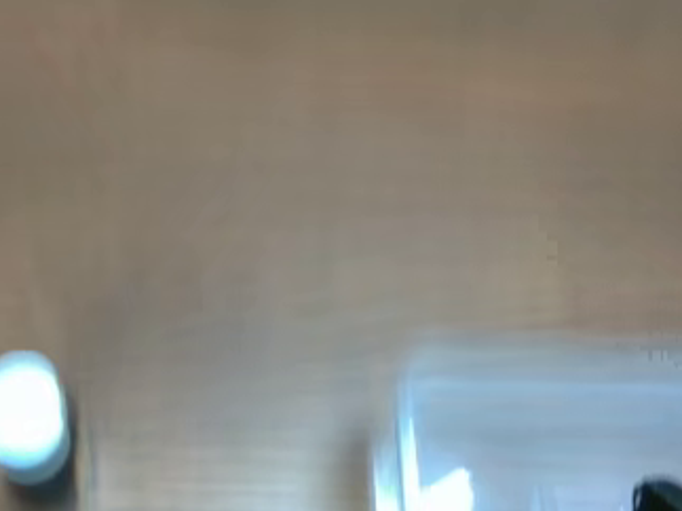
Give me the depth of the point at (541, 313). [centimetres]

47.4 centimetres

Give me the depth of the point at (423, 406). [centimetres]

41.9 centimetres

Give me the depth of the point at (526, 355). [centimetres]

45.4 centimetres

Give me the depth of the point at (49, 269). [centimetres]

41.9 centimetres

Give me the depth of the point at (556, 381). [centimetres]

44.7 centimetres

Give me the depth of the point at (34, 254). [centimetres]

42.3 centimetres

